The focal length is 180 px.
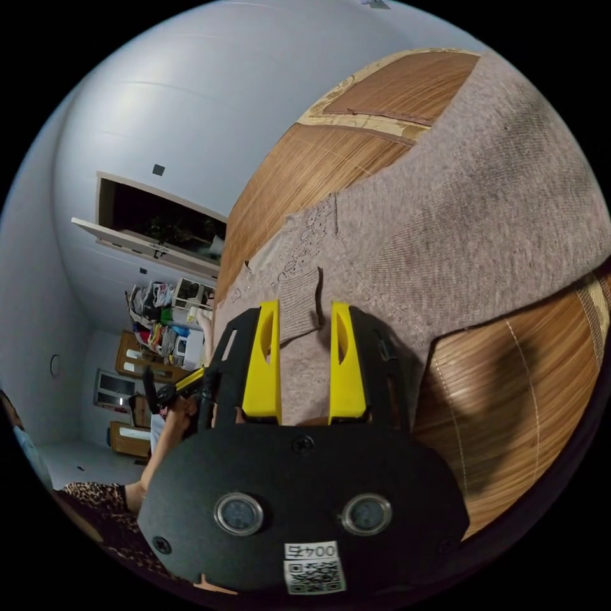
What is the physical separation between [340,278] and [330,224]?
9.8 centimetres

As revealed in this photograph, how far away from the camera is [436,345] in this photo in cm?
12.1

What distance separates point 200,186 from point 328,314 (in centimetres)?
197.2

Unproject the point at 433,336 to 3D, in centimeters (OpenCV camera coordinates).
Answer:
(10.1, 1.9, 11.9)

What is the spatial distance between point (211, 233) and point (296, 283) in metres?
3.73

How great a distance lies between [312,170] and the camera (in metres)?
0.36

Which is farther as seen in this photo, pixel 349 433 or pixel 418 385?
pixel 418 385

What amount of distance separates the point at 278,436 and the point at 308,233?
1.002 feet

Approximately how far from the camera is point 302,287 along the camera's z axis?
0.26m

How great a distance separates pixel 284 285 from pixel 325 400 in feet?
0.65

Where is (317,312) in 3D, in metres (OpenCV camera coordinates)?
(0.016, 0.000, 0.234)

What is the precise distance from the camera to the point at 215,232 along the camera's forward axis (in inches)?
123.30

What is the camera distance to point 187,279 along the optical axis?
2388 mm

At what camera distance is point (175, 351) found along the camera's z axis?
2.25 meters

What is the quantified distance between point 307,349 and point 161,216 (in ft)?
11.68

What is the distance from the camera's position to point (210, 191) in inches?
55.14

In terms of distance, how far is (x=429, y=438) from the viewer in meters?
0.10

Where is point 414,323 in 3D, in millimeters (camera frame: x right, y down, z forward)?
(92, 9, 134)

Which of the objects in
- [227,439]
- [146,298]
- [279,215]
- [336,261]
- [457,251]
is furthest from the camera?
[146,298]

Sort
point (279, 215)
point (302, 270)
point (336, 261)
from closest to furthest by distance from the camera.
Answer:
1. point (336, 261)
2. point (302, 270)
3. point (279, 215)

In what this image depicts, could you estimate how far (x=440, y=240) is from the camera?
0.336 feet

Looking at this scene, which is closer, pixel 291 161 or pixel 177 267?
pixel 291 161

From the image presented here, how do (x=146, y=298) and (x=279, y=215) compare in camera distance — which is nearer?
(x=279, y=215)
